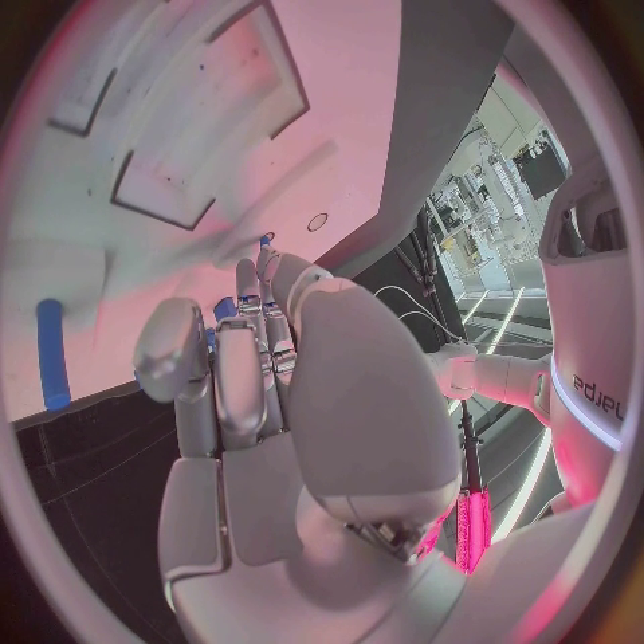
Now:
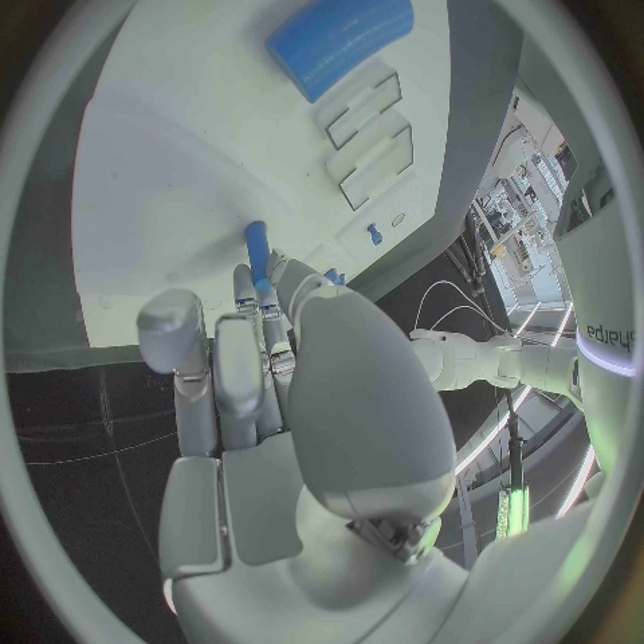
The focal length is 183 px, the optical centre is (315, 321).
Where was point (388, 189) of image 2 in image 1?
[283, 176]
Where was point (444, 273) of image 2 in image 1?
[393, 271]
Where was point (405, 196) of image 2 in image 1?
[325, 186]
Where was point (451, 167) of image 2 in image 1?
[404, 145]
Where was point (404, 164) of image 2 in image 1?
[287, 116]
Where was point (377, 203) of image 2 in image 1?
[267, 201]
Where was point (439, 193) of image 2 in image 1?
[385, 183]
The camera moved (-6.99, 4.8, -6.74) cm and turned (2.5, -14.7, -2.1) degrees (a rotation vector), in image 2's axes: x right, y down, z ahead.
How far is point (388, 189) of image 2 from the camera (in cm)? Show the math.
Match in image 1: (283, 176)
Lens distortion: too large to triangulate
Estimated depth ~ 16.8 cm
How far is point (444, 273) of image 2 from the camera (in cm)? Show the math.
Match in image 1: (393, 271)
Lens distortion: too large to triangulate
Estimated depth ~ 63.8 cm
